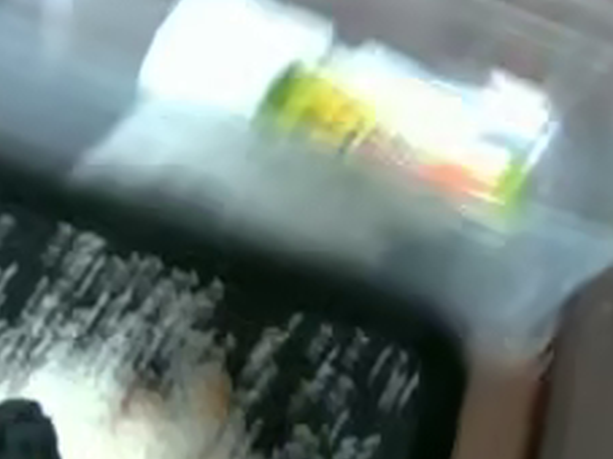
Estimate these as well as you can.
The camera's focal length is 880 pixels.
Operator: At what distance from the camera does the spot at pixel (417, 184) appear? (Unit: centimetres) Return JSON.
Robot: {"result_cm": 30.8}
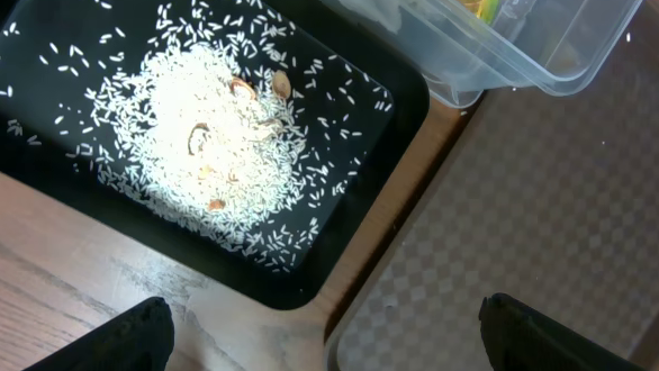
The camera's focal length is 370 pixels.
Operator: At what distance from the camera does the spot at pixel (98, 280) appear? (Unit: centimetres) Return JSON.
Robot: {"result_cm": 25.6}
